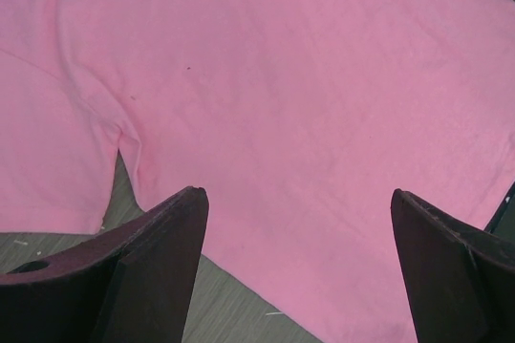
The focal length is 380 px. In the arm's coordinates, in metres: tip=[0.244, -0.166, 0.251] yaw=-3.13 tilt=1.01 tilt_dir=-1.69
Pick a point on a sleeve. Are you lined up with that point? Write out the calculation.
Sleeve: pixel (58, 147)
Spot straight below the gripper: (253, 195)
Gap right in the picture ≈ -0.180 m
Gap up in the picture ≈ 0.042 m
Picture right, in the arm's axes = (cos(yaw), sin(yaw)) = (cos(-3.13), sin(-3.13)) = (-1.000, -0.012)
Picture up, in the arm's axes = (-sin(yaw), cos(yaw)) = (0.012, -1.000)
Move = gap right × picture right + gap up × picture up = -0.180 × (-1.000, -0.012) + 0.042 × (0.012, -1.000) = (0.181, -0.040) m
New position = tip + move = (0.244, -0.166) + (0.181, -0.040) = (0.425, -0.206) m
Length of the move = √(0.181² + (-0.040)²) = 0.185 m
Lined up (within 0.02 m)? 0.185 ≥ 0.02, so no
